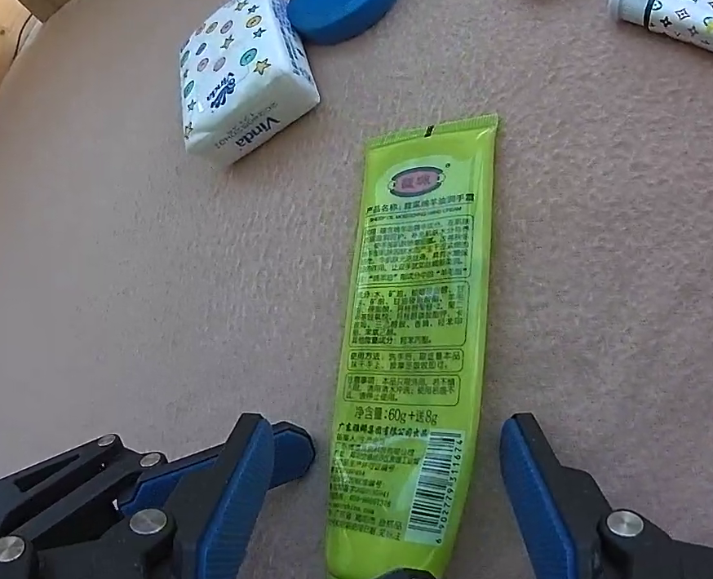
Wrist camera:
Give me the depth of the pink desk at x=138, y=300. -> about 21.6 cm
Measure the straight-line distance from the pink desk at x=138, y=300 to the surface at x=486, y=178. -> about 16.2 cm
Depth estimate for the surface at x=486, y=178, please. -> about 13.7 cm
Along the viewing direction, how far away is the surface at x=617, y=560? -> about 6.6 cm
Need depth of the surface at x=174, y=359 from the camera. -> about 19.2 cm
Is the separation between the surface at x=312, y=479 and the camera under 8 cm? (yes/no) -> no
Work out how much farther the surface at x=242, y=367 lies from the camera than the surface at x=573, y=424 does. -> about 5.9 cm
Compute the depth of the surface at x=294, y=555 in camera coordinates. -> about 14.3 cm
